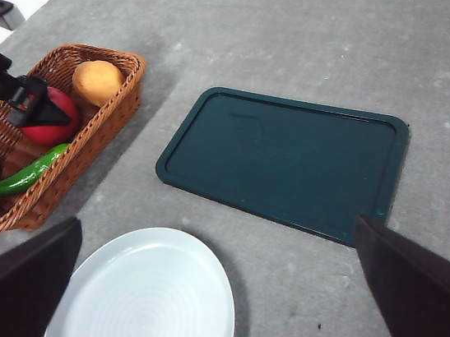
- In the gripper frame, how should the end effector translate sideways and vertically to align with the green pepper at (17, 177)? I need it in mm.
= left: 251; down: 143
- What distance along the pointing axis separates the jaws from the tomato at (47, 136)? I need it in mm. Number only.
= 357
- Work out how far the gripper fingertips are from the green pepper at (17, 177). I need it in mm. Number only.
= 428
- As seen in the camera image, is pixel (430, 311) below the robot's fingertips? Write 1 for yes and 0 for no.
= 1
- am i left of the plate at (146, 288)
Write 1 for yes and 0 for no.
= 0
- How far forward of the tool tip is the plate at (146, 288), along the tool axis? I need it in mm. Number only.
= 187
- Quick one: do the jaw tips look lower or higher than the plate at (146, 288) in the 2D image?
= higher
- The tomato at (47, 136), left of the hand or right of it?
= left
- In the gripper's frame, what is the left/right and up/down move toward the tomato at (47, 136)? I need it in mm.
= left: 225; down: 103
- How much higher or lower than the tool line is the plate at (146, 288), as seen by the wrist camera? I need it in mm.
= down: 202
